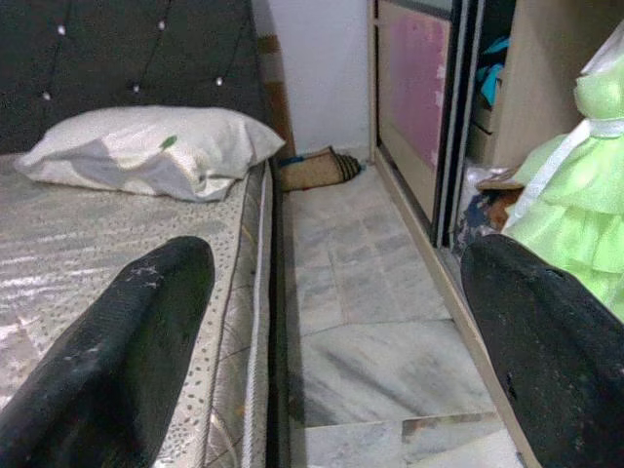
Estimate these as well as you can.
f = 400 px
(1) From the camera, how far is the surface at x=585, y=108? Use a full sentence.
Solution: The surface at x=585, y=108 appears at a camera distance of 62.4 cm.
(2) what depth is the surface at x=483, y=323 at
Use a full sentence.
Solution: The camera is separated from the surface at x=483, y=323 by 9.2 cm.
(3) Is the surface at x=160, y=281 at a shallower depth than the surface at x=385, y=331? Answer yes or no.
Solution: Yes.
(4) is the surface at x=548, y=299 further away than 5 cm from cam
Answer yes or no.
Solution: Yes.
